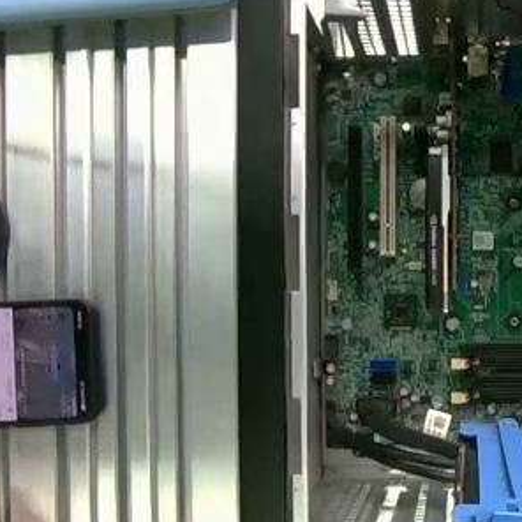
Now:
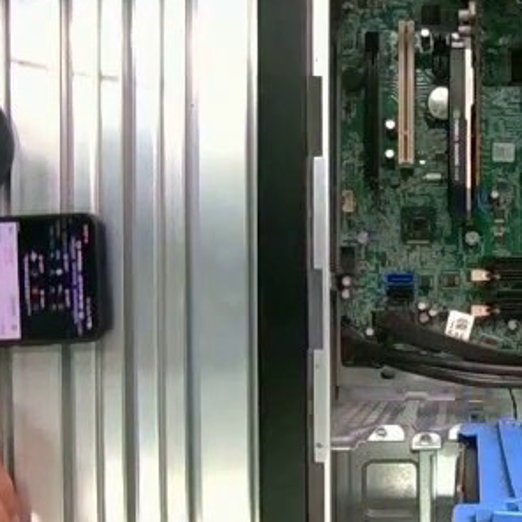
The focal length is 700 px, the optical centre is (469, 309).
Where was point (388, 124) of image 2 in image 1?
[371, 215]
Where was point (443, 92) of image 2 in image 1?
[423, 184]
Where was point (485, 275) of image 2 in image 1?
[465, 364]
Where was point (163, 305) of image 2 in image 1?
[154, 386]
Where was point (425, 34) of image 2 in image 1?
[407, 128]
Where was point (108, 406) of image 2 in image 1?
[102, 483]
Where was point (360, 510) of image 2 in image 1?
out of view
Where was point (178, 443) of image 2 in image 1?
out of view
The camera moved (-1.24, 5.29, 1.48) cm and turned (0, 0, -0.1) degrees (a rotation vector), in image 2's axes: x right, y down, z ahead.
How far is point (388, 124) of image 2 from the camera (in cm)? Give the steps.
Same point in image 1: (371, 215)
Lens distortion: small
Corrected for the turn = (371, 215) rotated by (0, 0, 0.1) degrees = (371, 215)
Disparity in y = 215 - 124 = 91 px
Pixels from centre = 215 - 309 = -94 px
Depth = (focal length * move down - pixels from centre * move ahead) / disparity = (700 * 5.29 - (-94) * 1.48) / 91 = (3703 - (-139.12)) / 91 = 3842.12 / 91 = 42.2 cm
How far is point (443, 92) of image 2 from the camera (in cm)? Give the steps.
Same point in image 1: (423, 184)
Lens distortion: small
Corrected for the turn = (423, 184) rotated by (0, 0, 0.1) degrees = (423, 184)
Disparity in y = 184 - 92 = 92 px
Pixels from centre = 184 - 309 = -125 px
Depth = (focal length * move down - pixels from centre * move ahead) / disparity = (700 * 5.29 - (-125) * 1.48) / 92 = (3703 - (-185)) / 92 = 3888 / 92 = 42.3 cm
